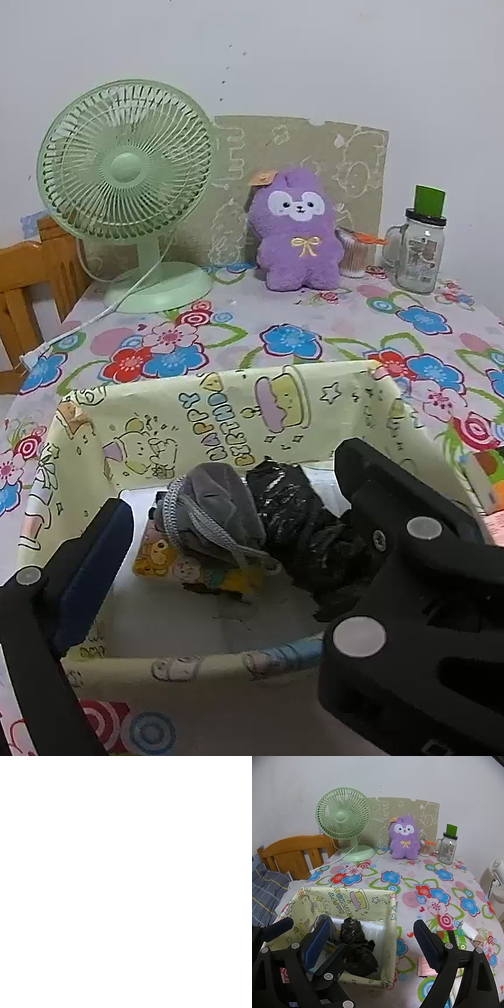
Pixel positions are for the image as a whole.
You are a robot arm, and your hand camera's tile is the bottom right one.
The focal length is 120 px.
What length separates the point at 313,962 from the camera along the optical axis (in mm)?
60

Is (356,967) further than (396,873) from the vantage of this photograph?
No

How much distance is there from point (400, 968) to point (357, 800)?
49.2 centimetres

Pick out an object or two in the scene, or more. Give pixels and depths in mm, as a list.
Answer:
- flowered table (440, 880): 395 mm

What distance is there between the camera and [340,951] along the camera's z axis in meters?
0.087

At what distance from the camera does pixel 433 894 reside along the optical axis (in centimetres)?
33.7

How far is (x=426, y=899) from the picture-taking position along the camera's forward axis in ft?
1.049

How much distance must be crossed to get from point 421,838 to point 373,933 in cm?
53.4

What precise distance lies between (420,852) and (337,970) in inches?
23.29

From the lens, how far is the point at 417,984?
14.5 centimetres

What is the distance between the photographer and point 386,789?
1.520 ft

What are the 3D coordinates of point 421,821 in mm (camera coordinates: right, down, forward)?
(227, -314, 539)

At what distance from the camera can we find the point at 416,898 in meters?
0.326

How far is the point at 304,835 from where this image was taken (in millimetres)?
630

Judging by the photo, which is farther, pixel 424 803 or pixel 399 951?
pixel 424 803

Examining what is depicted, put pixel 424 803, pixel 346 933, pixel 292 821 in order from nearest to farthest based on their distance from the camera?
pixel 346 933
pixel 424 803
pixel 292 821

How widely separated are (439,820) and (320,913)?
667 mm

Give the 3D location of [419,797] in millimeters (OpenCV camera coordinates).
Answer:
(210, -423, 463)
